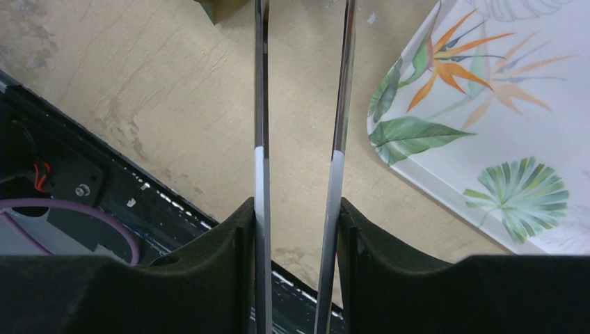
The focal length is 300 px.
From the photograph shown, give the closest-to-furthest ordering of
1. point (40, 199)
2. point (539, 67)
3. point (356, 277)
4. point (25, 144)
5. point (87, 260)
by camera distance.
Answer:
point (87, 260) → point (356, 277) → point (539, 67) → point (25, 144) → point (40, 199)

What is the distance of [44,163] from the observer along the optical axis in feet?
1.01

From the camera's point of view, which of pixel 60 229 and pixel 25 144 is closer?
pixel 25 144

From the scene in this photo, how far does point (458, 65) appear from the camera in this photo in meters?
0.21

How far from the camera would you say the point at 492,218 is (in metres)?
0.24

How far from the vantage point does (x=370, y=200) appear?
0.26 m

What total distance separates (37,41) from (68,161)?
11.5 centimetres

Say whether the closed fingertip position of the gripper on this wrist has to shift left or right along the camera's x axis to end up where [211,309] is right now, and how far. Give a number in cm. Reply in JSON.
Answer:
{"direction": "left", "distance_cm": 1.8}

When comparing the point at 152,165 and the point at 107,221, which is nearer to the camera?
the point at 152,165

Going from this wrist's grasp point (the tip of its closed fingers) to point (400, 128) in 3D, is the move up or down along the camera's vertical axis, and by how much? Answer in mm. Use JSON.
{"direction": "up", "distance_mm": 49}

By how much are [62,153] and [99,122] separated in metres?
0.05

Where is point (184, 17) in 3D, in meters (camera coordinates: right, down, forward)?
(-0.095, -0.125, 0.242)

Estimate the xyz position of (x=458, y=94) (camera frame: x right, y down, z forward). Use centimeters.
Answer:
(11.4, -5.5, 21.5)

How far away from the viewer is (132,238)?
0.33 metres

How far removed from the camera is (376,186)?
0.846ft

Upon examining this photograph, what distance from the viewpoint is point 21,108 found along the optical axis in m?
0.30

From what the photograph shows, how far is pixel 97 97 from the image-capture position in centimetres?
28.5

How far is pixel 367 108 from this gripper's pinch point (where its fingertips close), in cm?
12.1

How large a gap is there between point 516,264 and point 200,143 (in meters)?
0.27

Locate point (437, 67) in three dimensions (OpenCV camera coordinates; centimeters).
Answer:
(9.8, -7.3, 21.2)

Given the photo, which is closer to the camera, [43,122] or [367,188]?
[367,188]

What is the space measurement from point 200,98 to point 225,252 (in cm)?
21.3

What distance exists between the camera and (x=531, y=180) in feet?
0.73

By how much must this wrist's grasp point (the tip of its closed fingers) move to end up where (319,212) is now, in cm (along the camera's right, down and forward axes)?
(1.9, 2.3, 12.9)

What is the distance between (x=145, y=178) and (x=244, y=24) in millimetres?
185

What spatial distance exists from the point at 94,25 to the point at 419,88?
0.28 meters

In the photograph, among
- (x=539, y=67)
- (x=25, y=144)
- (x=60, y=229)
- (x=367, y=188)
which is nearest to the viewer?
(x=539, y=67)
